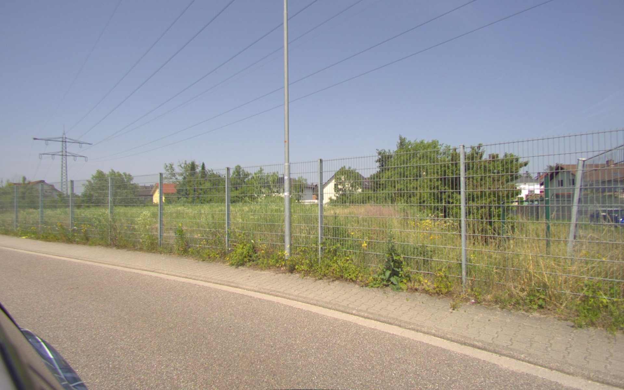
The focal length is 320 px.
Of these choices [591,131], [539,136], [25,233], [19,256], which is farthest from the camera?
[25,233]

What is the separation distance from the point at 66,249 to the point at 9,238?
18.9 feet

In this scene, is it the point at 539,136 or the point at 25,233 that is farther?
the point at 25,233

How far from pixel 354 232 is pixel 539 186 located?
9.41ft

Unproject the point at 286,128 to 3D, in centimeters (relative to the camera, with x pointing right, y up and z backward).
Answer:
(-40, 124, -638)

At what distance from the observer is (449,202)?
41.8ft

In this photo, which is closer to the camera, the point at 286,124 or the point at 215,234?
the point at 286,124

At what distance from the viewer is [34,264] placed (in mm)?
7489

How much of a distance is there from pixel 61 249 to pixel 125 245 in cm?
205

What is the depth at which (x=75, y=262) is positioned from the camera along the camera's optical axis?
766 cm

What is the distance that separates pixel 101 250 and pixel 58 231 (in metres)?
4.03

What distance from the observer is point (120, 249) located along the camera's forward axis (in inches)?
360

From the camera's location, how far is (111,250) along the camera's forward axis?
9319 millimetres

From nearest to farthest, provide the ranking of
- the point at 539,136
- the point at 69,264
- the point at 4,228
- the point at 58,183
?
the point at 539,136 < the point at 69,264 < the point at 58,183 < the point at 4,228

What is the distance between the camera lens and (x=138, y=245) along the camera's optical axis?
30.1 ft

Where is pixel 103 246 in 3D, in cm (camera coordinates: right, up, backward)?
(-623, -156, -990)

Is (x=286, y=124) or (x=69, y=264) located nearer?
(x=286, y=124)

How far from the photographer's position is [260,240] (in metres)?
7.41

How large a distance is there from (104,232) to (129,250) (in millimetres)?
1661

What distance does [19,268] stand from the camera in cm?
712

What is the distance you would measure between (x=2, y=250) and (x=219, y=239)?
25.4 ft

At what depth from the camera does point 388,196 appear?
29.3m

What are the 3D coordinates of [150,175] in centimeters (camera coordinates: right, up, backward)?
(-434, 50, -898)
